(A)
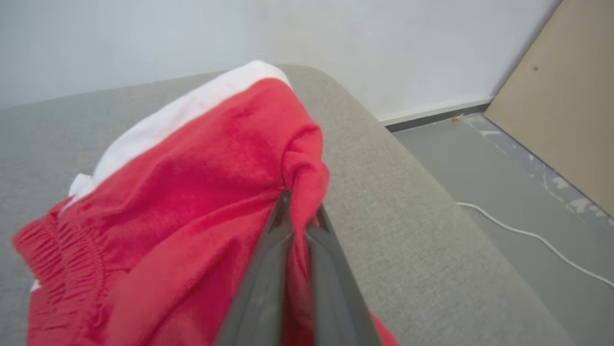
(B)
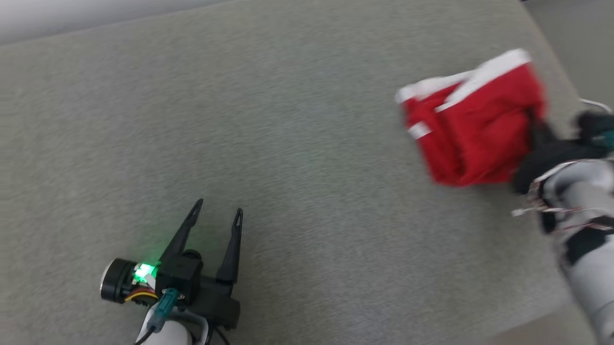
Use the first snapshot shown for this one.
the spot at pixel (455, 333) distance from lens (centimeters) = 14.4
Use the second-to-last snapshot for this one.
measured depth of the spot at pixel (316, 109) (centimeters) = 28.6
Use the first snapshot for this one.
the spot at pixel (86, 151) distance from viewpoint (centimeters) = 19.9
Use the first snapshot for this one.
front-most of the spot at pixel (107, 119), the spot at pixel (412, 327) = spot at pixel (412, 327)
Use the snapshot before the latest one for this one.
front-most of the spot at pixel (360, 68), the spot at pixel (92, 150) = spot at pixel (92, 150)
